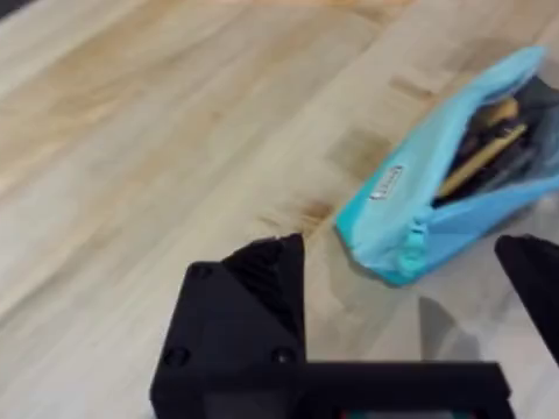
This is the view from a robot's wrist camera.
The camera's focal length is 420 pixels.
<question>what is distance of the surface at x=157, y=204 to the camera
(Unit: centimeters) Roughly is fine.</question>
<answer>Approximately 37cm</answer>
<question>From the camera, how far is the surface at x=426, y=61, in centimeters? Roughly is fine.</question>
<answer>Approximately 43cm</answer>
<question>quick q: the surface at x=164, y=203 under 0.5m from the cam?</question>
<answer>Yes</answer>
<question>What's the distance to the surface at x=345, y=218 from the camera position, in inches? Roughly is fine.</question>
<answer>Approximately 13in</answer>
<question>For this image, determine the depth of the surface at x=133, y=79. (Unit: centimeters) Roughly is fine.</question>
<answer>Approximately 43cm</answer>
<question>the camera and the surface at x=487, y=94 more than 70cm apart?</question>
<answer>No</answer>
